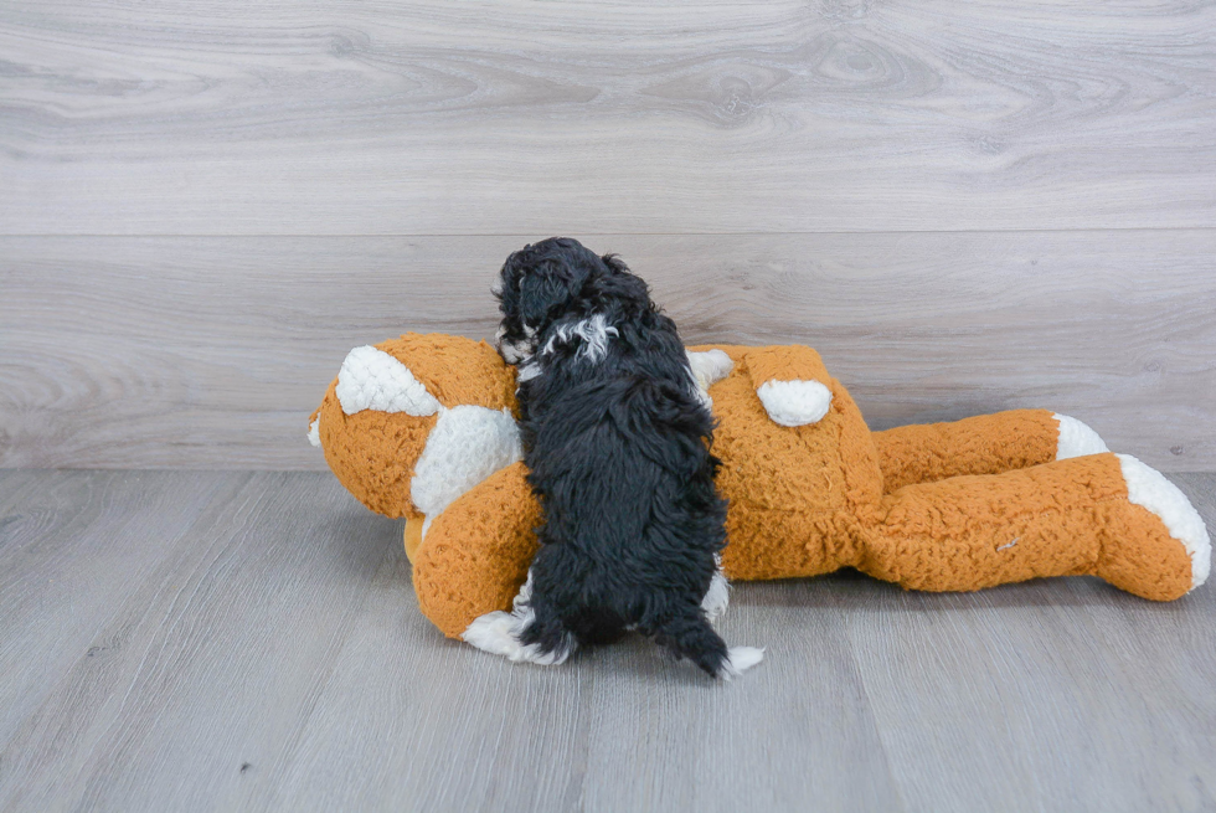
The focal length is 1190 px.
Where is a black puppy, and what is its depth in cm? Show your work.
Location: (609, 466)
Opposite edges: (572, 242), (639, 629)
Size in the image = sqrt((639 - 572)^2 + (629 - 242)^2) = 393 px
Actual size: about 27.4 cm
Depth = focal length * actual size / size in the image = 1190 * 27.4 / 393 = 83.0 cm
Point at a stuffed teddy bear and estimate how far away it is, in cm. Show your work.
Location: (768, 483)
Opposite edges: (309, 433), (1202, 520)
Size in the image = sqrt((1202 - 309)^2 + (520 - 433)^2) = 897 px
Actual size: about 66.9 cm
Depth = focal length * actual size / size in the image = 1190 * 66.9 / 897 = 88.8 cm
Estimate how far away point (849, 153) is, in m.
1.021
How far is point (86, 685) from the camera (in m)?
0.847
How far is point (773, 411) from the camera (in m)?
0.878
